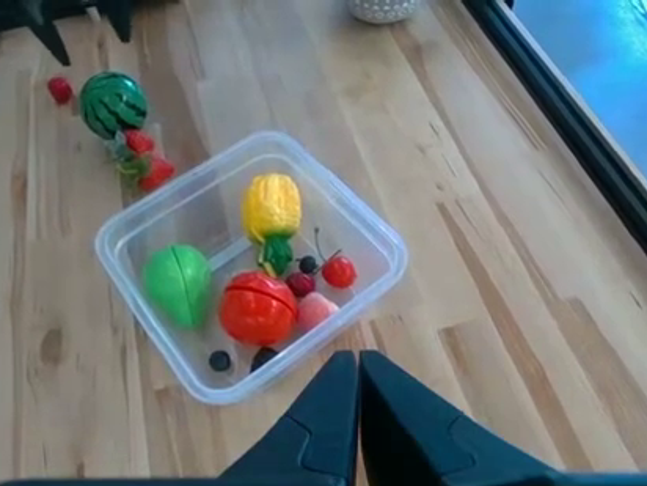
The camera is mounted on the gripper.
[request] Starting from the middle of the photo, should the arm slide right or left to avoid the green round fruit near x=175, y=269?
[reply] Right
[request] If the red tomato near x=259, y=301 drifted to the right in the image and the striped green melon near x=112, y=99 didn't move, would the two get closer horizontally?
[reply] No
[request] Which is horizontally closer to the right edge of the image, the red tomato near x=259, y=301 or the striped green melon near x=112, y=99?
[reply] The red tomato
[request] Which has less clearance from the photo's bottom edge, the striped green melon near x=112, y=99 or the red tomato near x=259, y=301?
[reply] The red tomato
[request] To group a napkin with the green round fruit near x=175, y=269, which side of the photo, right or left, should it be placed on?
[reply] Left
